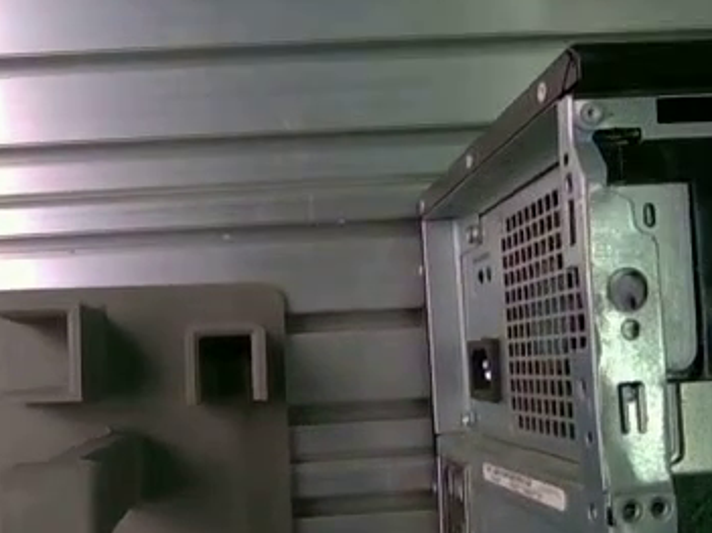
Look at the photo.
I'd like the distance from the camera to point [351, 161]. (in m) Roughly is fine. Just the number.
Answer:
0.36
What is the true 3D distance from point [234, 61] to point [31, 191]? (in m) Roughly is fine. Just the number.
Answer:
0.10
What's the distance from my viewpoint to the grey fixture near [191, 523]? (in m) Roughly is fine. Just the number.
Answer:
0.32
